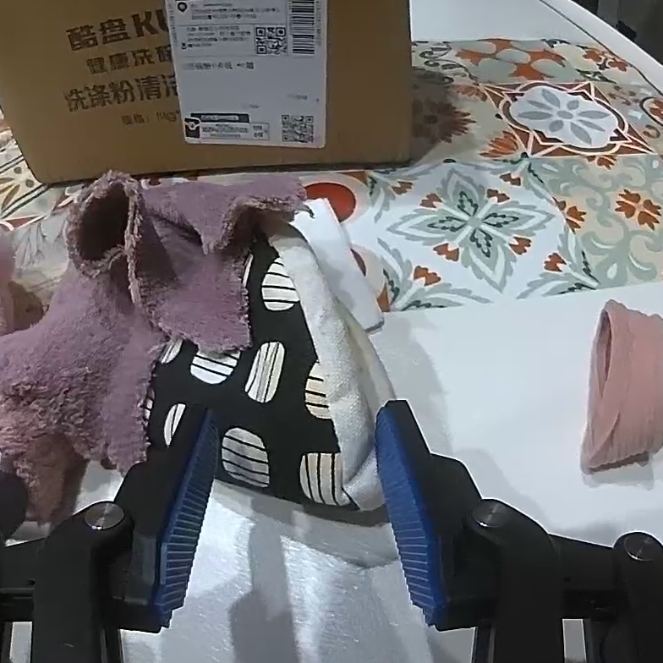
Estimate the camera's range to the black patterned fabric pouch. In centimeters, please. ~12.0 cm
